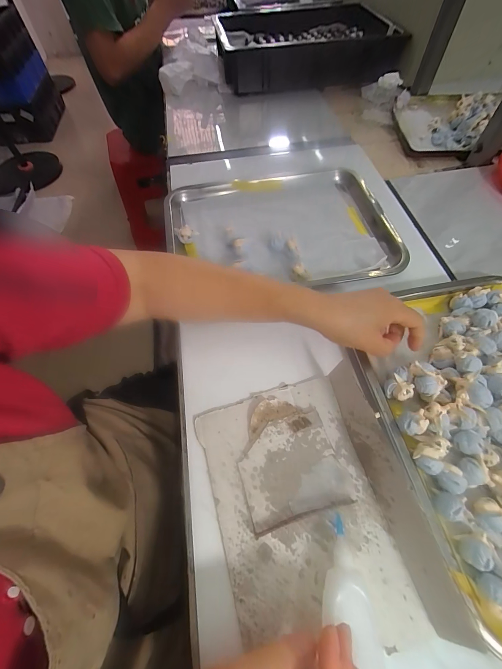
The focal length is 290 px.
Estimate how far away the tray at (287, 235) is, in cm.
46.3
